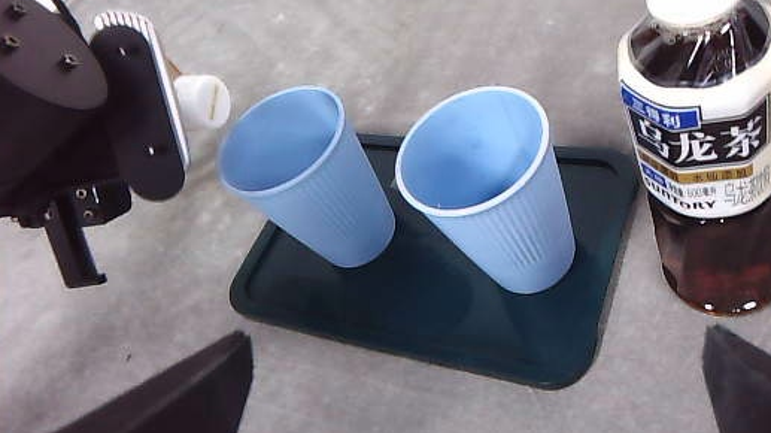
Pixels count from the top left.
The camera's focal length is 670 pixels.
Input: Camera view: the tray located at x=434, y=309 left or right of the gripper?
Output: Left
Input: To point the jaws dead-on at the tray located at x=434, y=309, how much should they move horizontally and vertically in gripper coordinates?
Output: Left 0.027 meters, down 0.152 meters
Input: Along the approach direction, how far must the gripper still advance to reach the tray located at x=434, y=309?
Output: 0.262 meters
